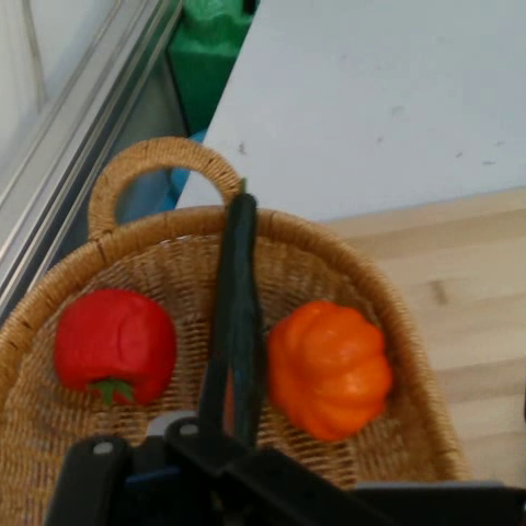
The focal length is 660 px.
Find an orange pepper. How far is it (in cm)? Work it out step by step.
Position in the image: (329, 369)
Edges: (281, 319), (374, 417)
Apparent size = √((374 - 281)² + (417 - 319)²) = 135 px
Physical size ≈ 7.6 cm
Distance = focal length · physical size / apparent size = 660 · 7.6 / 135 = 37.2 cm
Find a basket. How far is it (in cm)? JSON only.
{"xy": [12, 363], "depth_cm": 40.8}
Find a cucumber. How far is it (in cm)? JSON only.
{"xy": [236, 297], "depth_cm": 39.7}
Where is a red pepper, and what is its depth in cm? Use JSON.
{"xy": [112, 343], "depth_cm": 39.6}
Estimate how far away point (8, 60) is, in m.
0.64
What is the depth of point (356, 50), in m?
0.64
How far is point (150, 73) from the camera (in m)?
0.78
